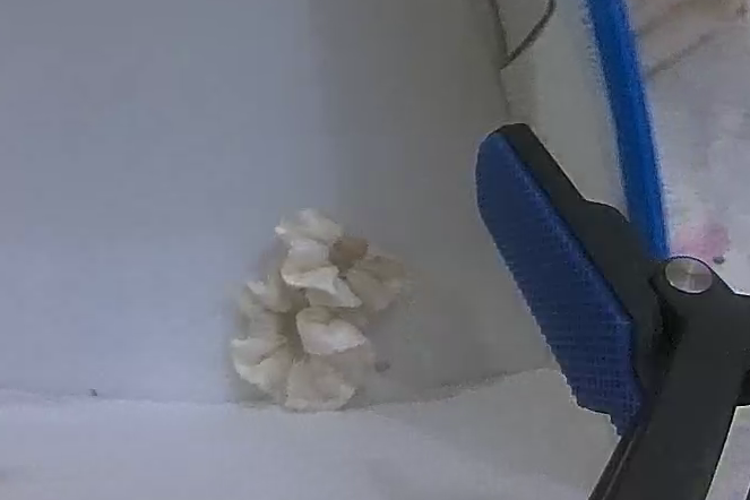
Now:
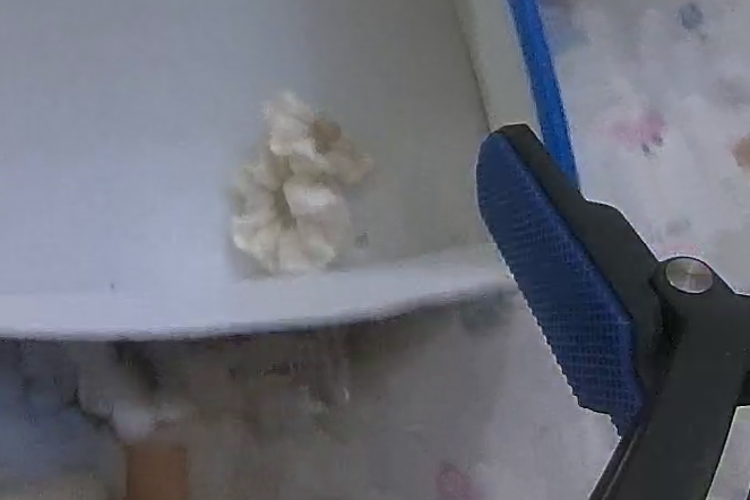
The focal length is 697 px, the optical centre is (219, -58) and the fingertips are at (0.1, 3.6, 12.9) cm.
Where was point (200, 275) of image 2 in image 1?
[195, 395]
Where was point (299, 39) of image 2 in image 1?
[324, 129]
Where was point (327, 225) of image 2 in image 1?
[345, 365]
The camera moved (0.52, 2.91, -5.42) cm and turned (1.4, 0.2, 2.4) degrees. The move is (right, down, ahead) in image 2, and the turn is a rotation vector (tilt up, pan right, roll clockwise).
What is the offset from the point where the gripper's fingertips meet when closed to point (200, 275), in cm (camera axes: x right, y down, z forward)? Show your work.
Same point in image 1: (195, 395)
Lens distortion: too large to triangulate
Depth by eye ≈ 25.7 cm
Right of the camera ≈ -0.7 cm
Down from the camera ≈ 13.4 cm
From the fingertips = (right, down, depth) − fingertips = (-0.7, 13.4, 25.7) − (0.1, 3.6, 12.9) = (-0.8, 9.8, 12.8) cm
Is that point where the fingertips would close? no
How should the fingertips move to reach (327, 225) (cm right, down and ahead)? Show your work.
Same point in image 1: (345, 365)
Lens distortion: too large to triangulate
Depth by eye ≈ 23.1 cm
Right of the camera ≈ 3.9 cm
Down from the camera ≈ 10.0 cm
From the fingertips = (right, down, depth) − fingertips = (3.9, 10.0, 23.1) − (0.1, 3.6, 12.9) = (3.8, 6.4, 10.2) cm
Is that point where the fingertips would close? no
